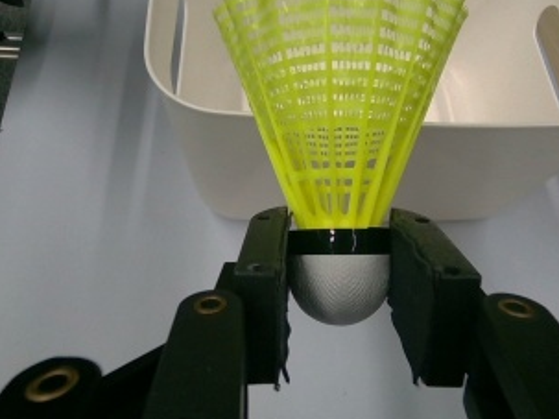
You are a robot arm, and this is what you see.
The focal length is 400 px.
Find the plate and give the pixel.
I can't find the plate in this picture.
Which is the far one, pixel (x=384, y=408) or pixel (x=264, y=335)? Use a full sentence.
Looking at pixel (x=384, y=408) and pixel (x=264, y=335), the one further back is pixel (x=384, y=408).
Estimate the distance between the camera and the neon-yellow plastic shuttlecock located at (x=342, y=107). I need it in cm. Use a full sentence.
Relative to the camera, the neon-yellow plastic shuttlecock located at (x=342, y=107) sits at a depth of 7.6 cm.
